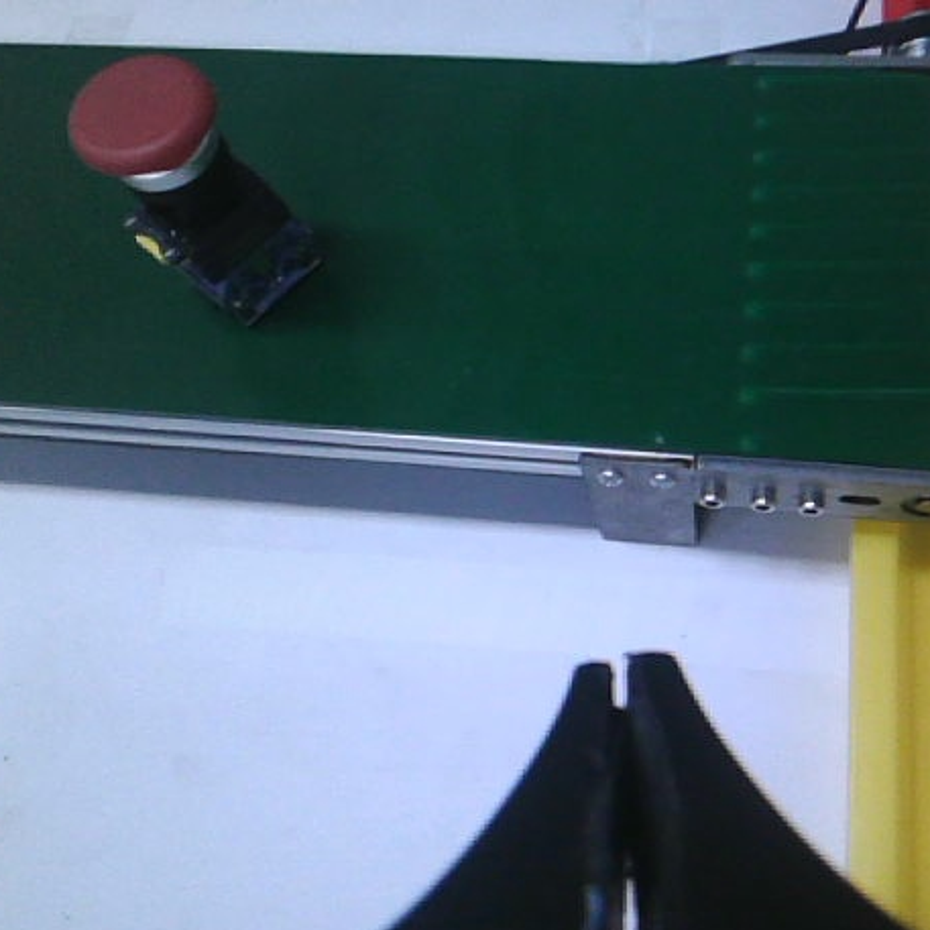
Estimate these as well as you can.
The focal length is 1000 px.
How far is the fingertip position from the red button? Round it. About 9 inches.
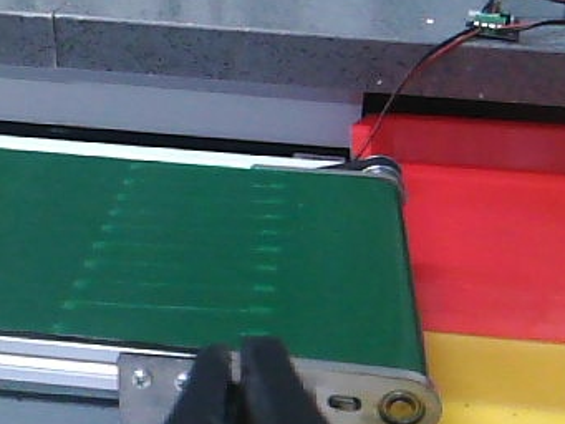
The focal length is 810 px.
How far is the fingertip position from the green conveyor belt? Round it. About 9 inches.
